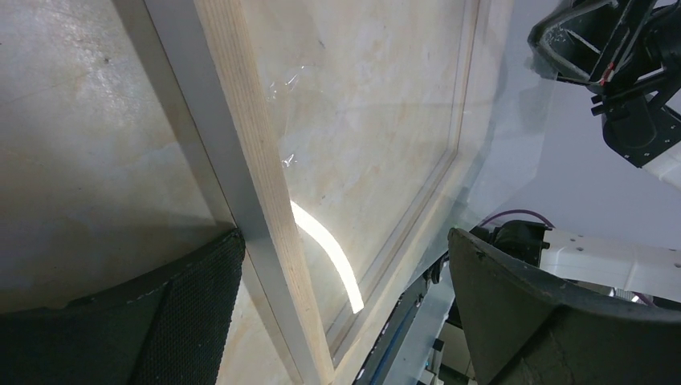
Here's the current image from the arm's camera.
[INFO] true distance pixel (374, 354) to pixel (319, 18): 39.0 cm
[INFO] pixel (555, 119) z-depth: 68.9 cm
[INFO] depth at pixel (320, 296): 24.3 cm
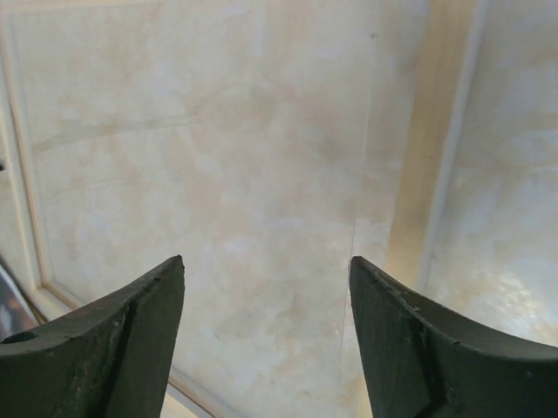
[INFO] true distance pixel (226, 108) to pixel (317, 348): 15.9 cm
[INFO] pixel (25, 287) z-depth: 53.1 cm
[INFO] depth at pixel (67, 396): 6.3 cm
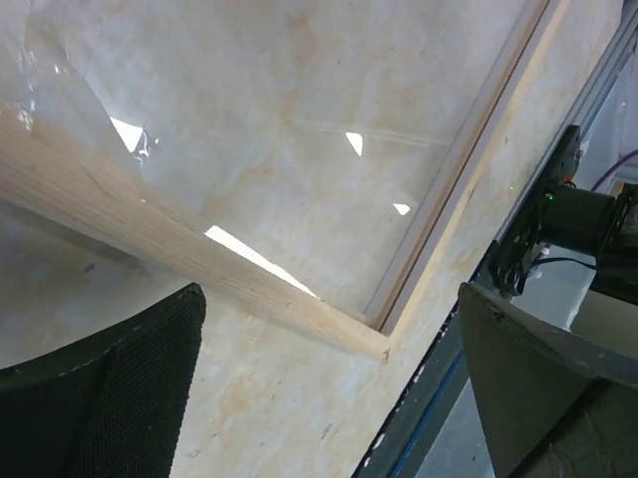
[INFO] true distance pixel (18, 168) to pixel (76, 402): 6.9 cm
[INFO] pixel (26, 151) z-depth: 11.0 cm
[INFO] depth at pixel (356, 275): 24.6 cm
